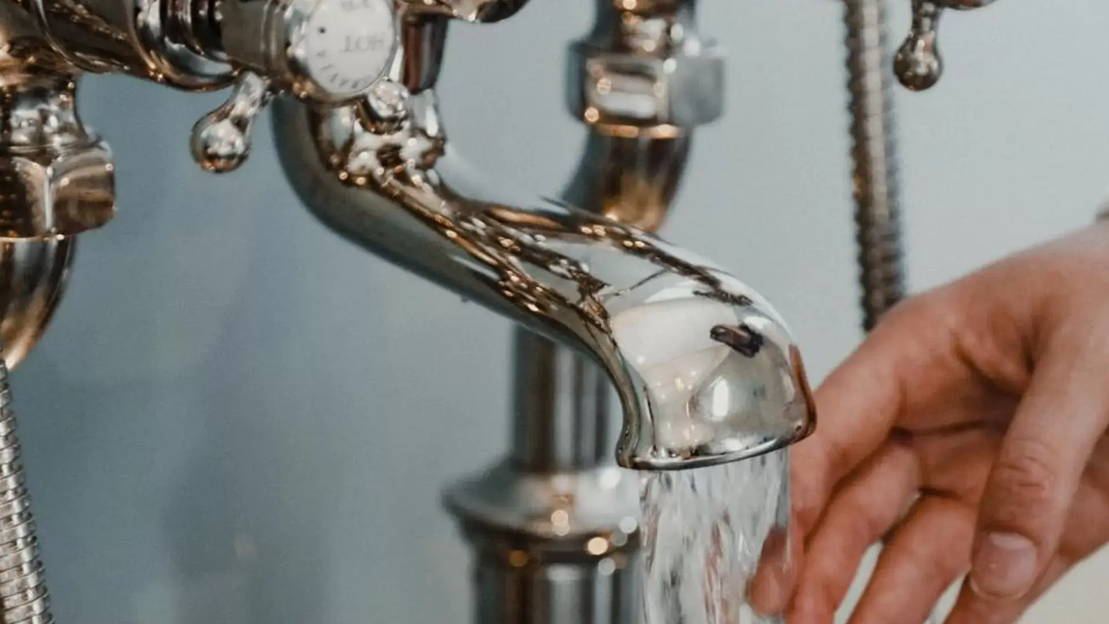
(1) Along the viewing direction, how far away is the cross-shaped tap handle at [294, 20]?
Solution: About 598 mm from the camera.
(2) Along the viewing direction, how far away is the curved chrome spout?
Solution: About 692 mm from the camera.
(3) Along the viewing direction, how far away is the chrome cap nut at [647, 89]?
Solution: About 828 mm from the camera.
(4) Along the viewing direction, how far away is the chrome fitting at [40, 165]?
Solution: About 694 mm from the camera.
(5) I'd like the real length of the chrome cap nut at [647, 89], please.
Solution: close to 44 mm
